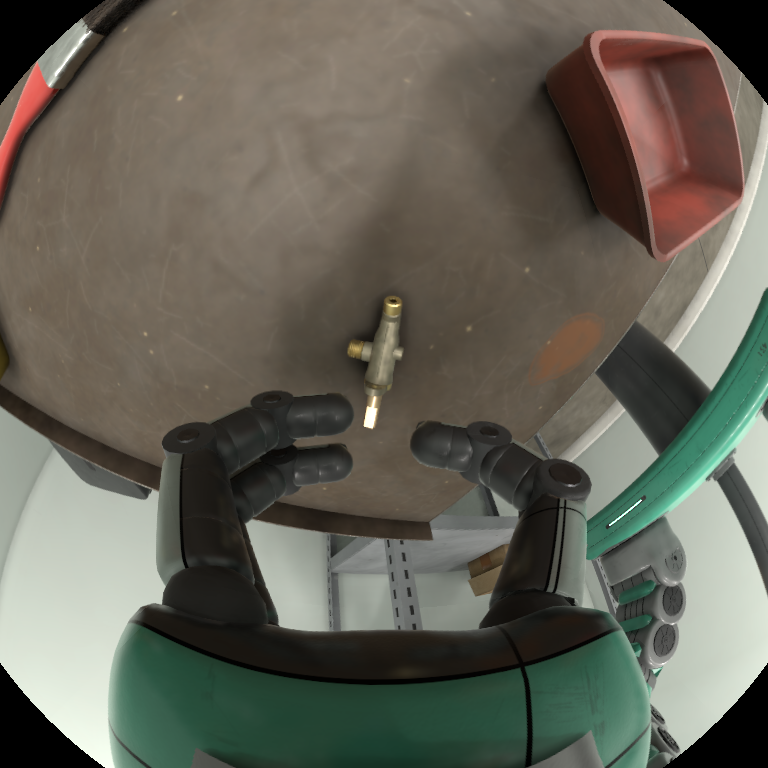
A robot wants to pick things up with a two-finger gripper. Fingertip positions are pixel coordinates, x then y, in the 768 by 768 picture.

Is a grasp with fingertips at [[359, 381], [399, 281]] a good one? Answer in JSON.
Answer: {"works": true}

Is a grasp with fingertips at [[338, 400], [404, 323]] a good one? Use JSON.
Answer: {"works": false, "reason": "slips"}

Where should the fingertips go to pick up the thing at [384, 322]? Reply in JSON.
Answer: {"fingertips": [[342, 385], [436, 319]]}

